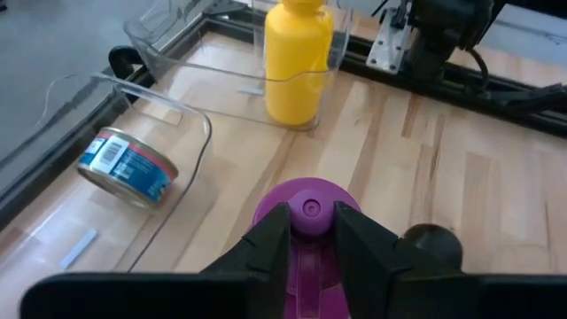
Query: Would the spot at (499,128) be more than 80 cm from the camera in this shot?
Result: no
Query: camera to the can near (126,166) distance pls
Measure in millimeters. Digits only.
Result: 250
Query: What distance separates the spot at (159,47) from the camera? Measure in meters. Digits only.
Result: 0.426
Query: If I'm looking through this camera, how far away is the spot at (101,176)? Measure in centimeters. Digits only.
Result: 24.7
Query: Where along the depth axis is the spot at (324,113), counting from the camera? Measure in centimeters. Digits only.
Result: 40.6
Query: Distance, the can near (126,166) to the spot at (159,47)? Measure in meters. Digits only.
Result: 0.252
